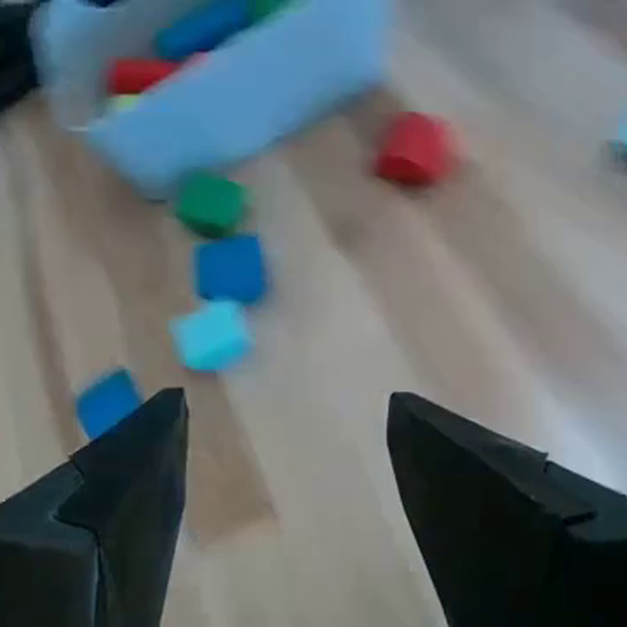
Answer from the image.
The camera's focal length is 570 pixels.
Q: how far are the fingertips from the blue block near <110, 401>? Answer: ~210 mm
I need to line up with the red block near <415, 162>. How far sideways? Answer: right 83 mm
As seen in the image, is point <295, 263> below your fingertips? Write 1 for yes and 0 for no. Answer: 0
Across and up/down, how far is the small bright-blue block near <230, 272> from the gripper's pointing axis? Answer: left 13 mm, then down 29 mm
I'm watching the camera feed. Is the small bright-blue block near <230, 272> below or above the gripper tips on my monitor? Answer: above
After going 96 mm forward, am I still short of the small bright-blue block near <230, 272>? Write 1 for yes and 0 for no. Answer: 1
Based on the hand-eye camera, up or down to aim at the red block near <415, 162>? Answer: up
